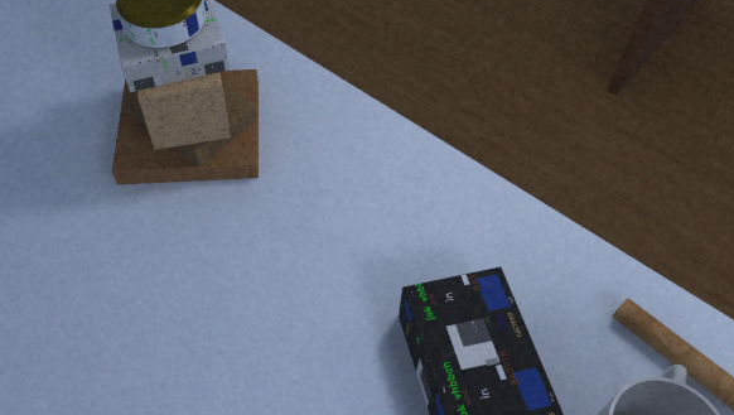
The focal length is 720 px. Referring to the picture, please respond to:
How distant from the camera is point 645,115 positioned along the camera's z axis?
2110 millimetres

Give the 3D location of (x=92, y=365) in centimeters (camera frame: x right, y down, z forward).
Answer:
(-27.2, 15.7, 69.4)

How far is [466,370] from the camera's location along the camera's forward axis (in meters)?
0.65

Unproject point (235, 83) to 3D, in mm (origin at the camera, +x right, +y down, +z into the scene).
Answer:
(-163, -153, 876)

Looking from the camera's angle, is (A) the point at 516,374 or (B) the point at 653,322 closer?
(A) the point at 516,374

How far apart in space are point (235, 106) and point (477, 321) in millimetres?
366

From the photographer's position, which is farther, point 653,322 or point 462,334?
point 653,322

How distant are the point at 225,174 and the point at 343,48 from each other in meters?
1.48

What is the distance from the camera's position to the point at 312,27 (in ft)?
7.47

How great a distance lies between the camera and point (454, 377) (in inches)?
25.20

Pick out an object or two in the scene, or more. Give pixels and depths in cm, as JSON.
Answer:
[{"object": "box", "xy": [481, 376], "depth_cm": 64.2}, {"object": "can", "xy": [162, 9], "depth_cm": 67.9}]

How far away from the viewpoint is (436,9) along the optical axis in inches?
92.05

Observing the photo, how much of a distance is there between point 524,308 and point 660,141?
4.864 feet

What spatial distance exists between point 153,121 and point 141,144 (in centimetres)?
8.5

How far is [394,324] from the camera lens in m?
0.73

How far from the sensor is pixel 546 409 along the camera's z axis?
62.8cm

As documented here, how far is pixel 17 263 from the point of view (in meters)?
0.75
